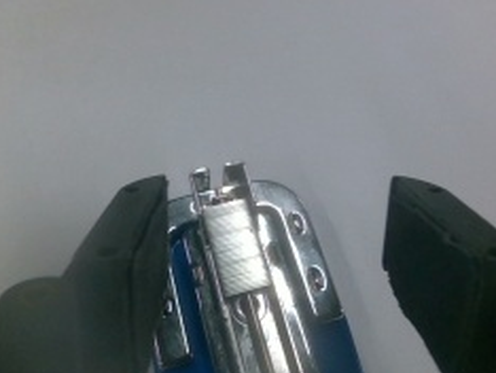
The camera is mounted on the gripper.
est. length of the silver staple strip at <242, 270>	23 mm.
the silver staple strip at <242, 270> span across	11 mm.
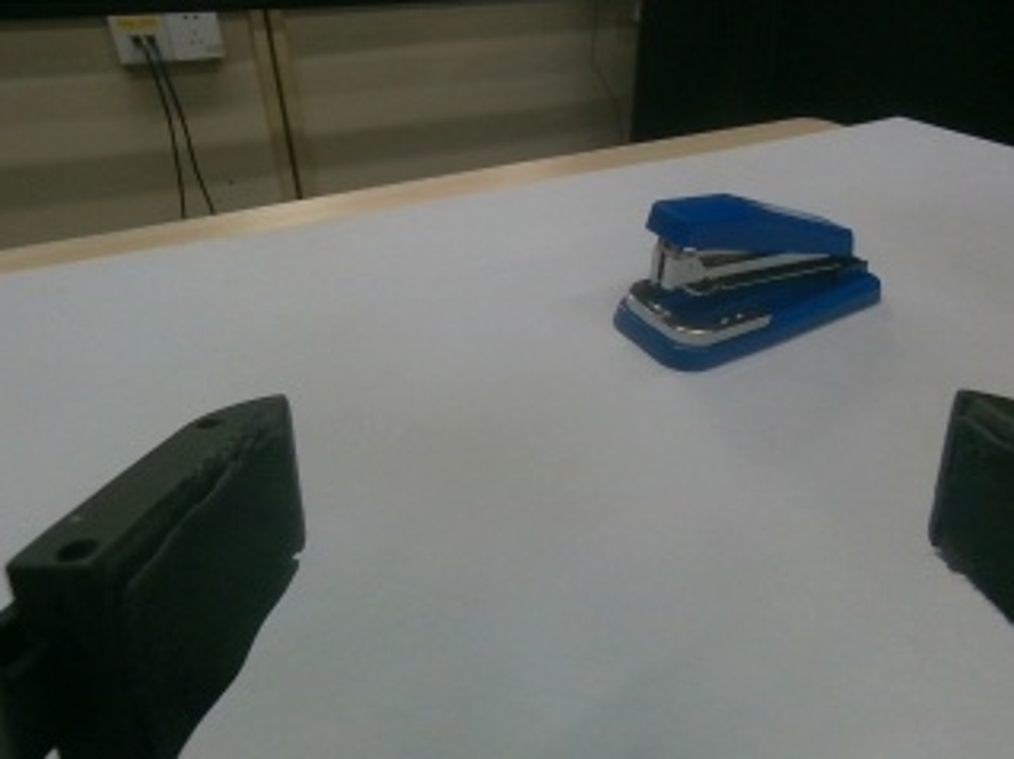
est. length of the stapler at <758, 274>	114 mm.
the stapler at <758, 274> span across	70 mm.
